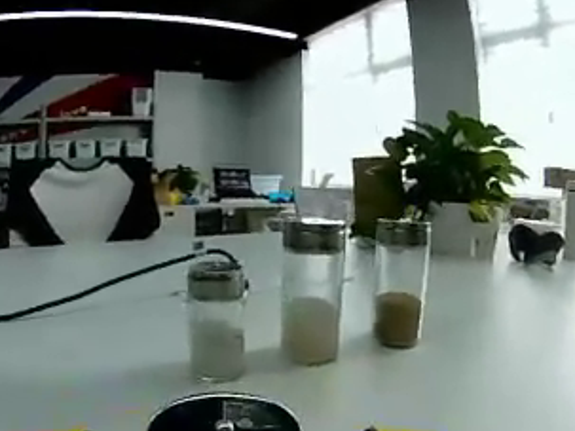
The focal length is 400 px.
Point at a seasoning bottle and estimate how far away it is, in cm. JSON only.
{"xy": [315, 242], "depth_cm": 31.5}
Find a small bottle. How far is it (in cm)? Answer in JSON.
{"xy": [213, 280], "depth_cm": 29.2}
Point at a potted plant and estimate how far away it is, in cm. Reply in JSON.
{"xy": [458, 171], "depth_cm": 83.6}
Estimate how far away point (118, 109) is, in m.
4.706
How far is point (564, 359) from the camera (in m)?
0.288
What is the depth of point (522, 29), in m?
1.755
